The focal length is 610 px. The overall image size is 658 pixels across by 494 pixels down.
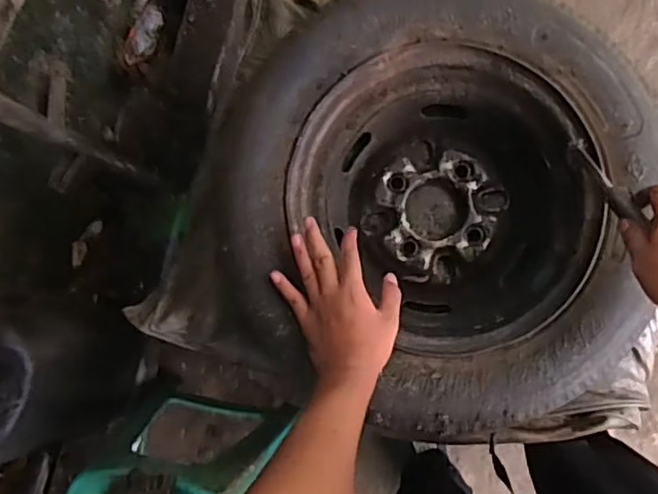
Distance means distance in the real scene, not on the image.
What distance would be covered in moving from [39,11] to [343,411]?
3.128 feet

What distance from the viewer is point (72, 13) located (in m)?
1.17

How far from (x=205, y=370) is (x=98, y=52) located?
0.69 meters

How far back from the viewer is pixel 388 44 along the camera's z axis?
657 millimetres

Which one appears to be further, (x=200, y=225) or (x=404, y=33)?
(x=200, y=225)

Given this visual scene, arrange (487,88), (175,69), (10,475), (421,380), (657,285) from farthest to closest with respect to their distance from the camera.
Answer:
(175,69) → (10,475) → (487,88) → (421,380) → (657,285)

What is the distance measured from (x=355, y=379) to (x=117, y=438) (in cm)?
80.7

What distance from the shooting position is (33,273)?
3.937 feet

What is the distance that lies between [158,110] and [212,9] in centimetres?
23.5

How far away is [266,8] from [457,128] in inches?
11.79

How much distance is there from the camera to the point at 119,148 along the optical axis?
53.20 inches

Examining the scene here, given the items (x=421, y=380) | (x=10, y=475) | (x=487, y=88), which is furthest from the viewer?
(x=10, y=475)

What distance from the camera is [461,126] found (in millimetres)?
755

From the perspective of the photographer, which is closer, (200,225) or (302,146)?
(302,146)

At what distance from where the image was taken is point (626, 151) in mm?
626

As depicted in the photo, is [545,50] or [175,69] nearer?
[545,50]

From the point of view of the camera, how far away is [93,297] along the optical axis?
1.30 metres

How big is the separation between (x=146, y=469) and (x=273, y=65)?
1.890ft

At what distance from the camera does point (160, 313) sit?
76.5 centimetres

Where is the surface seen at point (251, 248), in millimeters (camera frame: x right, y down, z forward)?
(-80, 1, 635)

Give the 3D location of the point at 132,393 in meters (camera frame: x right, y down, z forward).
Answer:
(-0.381, 0.283, 1.194)

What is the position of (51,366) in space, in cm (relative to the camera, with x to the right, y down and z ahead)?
(-45.7, 19.6, 102.0)

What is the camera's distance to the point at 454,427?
0.62 m
